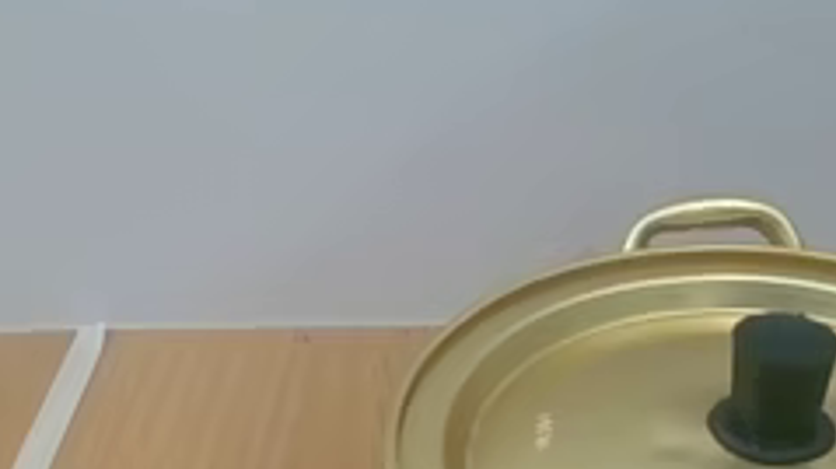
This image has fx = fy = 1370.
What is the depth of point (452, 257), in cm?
49.8
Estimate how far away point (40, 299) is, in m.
0.505
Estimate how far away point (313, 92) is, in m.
0.463
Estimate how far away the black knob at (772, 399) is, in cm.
29.2
